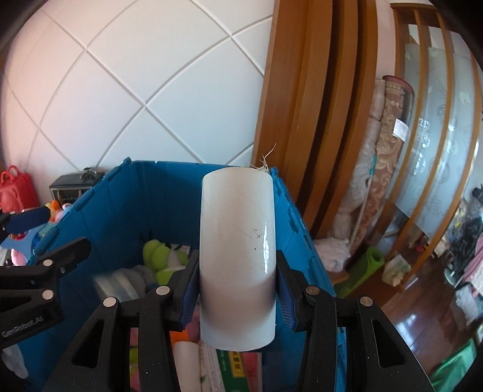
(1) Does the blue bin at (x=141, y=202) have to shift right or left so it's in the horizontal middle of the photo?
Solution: Right.
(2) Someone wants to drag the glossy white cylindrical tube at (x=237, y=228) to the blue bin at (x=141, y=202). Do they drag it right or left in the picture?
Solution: Left.
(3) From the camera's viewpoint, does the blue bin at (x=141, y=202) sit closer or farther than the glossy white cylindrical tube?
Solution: Farther.
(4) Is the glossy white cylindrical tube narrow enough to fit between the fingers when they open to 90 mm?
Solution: Yes.
